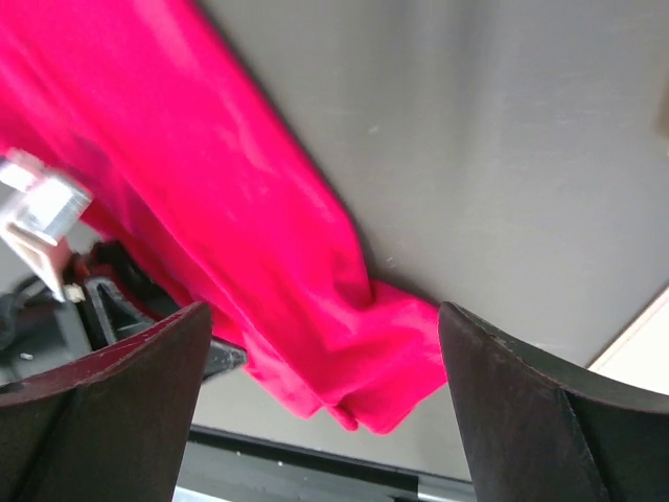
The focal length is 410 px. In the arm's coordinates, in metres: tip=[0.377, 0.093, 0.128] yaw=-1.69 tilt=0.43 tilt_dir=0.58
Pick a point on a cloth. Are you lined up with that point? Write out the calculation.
Cloth: at (127, 93)
Spot straight below the gripper: (381, 194)
Gap right in the image ≈ -0.156 m
Gap up in the image ≈ 0.050 m
Image right, in the arm's axes = (cos(yaw), sin(yaw)) = (cos(-1.69), sin(-1.69)) = (-0.119, -0.993)
Image up, in the arm's axes = (-sin(yaw), cos(yaw)) = (0.993, -0.119)
Move = gap right × image right + gap up × image up = -0.156 × (-0.119, -0.993) + 0.050 × (0.993, -0.119) = (0.068, 0.149) m
Target = tip + move = (0.377, 0.093) + (0.068, 0.149) = (0.445, 0.242) m
Distance to move = √(0.068² + 0.149²) = 0.164 m
Lined up (within 0.02 m)? 0.164 ≥ 0.02, so no
